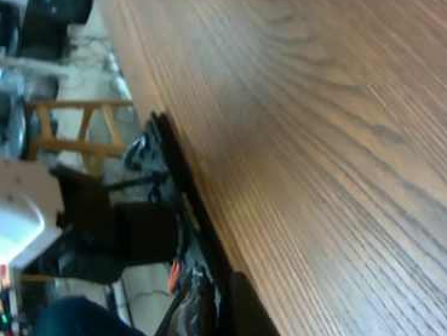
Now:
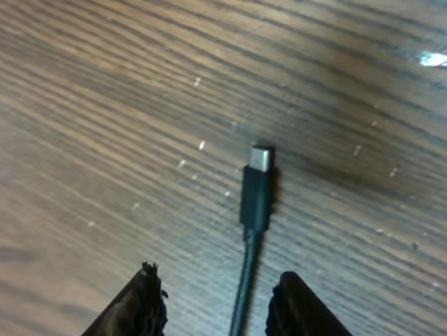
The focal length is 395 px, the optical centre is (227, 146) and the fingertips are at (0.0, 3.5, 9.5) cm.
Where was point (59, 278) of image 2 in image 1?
[416, 163]
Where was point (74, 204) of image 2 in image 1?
out of view
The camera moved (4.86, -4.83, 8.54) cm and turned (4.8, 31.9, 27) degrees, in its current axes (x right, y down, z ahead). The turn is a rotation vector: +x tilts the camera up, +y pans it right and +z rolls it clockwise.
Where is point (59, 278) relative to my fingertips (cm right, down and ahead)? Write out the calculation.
Same point in image 1: (416, 163)
Lens distortion: small
Without the rotation = (416, 163) rotated by (-4.8, -31.9, -27) degrees = (187, 162)
Parallax in x = 187 - 59 = 128 px
Pixels from centre = 187 - 227 = -40 px
Depth = (focal length * move right - pixels from centre * move ahead) / parallax = (395 * 4.86 - (-40) * 8.54) / 128 = (1919.7 - (-341.6)) / 128 = 2261.3 / 128 = 17.7 cm
Right of the camera = (x - centre x) * depth / focal length = (59 - 227) * 17.7 / 395 = -7.5 cm
Down from the camera = (y - centre y) * depth / focal length = (278 - 146) * 17.7 / 395 = 5.9 cm
Offset = (right, down, depth) - fingertips = (-7.5, 5.9, 17.7) - (0.0, 3.5, 9.5) = (-7.5, 2.4, 8.2) cm
Is that point where the fingertips would close? no
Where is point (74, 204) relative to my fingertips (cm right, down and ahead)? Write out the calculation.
Same point in image 1: out of view, so can't triangulate
Depth ~ 16.5 cm
Right of the camera = (x - centre x) * depth / focal length = (74 - 227) * 16.5 / 395 = -6.4 cm
Down from the camera = (y - centre y) * depth / focal length = (204 - 146) * 16.5 / 395 = 2.4 cm
Offset = (right, down, depth) - fingertips = (-6.4, 2.4, 16.5) - (0.0, 3.5, 9.5) = (-6.4, -1.1, 7.0) cm
Is that point where the fingertips would close? no
